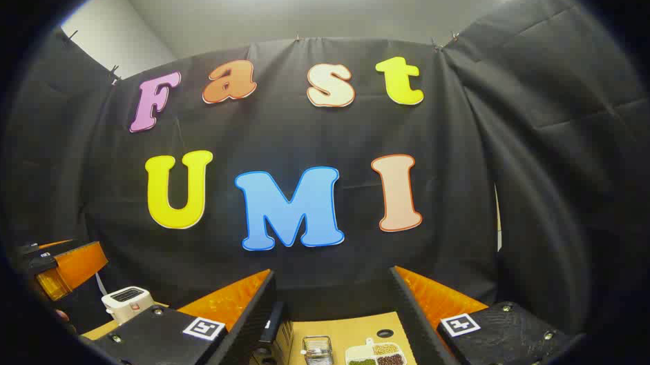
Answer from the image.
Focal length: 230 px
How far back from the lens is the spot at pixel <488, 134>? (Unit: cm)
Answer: Maybe 64.9 centimetres.
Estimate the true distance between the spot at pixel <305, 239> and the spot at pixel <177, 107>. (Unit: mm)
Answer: Looks like 805 millimetres.
